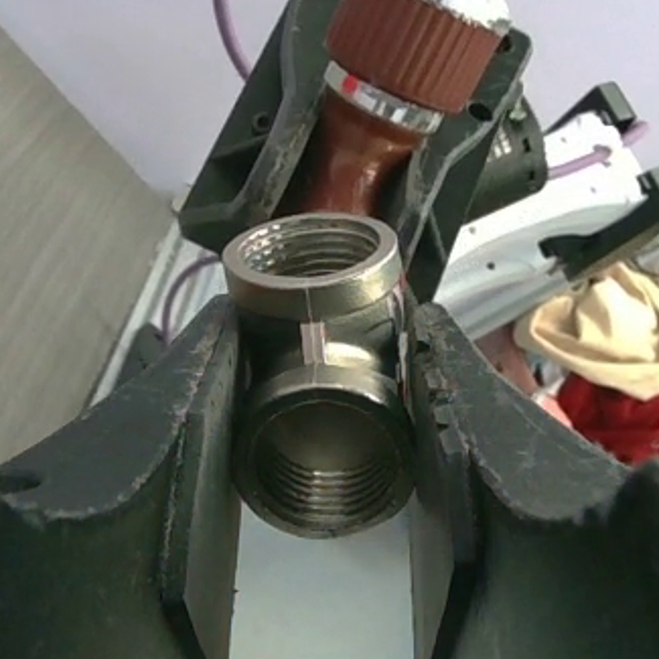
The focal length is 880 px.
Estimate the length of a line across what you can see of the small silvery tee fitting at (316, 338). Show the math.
Physical size ≈ 4.8 cm
Endpoints: (310, 213), (326, 535)
Size in the image = sqrt((326 - 310)^2 + (535 - 213)^2) = 322 px
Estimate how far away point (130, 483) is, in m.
0.072
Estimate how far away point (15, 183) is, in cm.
69.5
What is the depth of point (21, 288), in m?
0.638
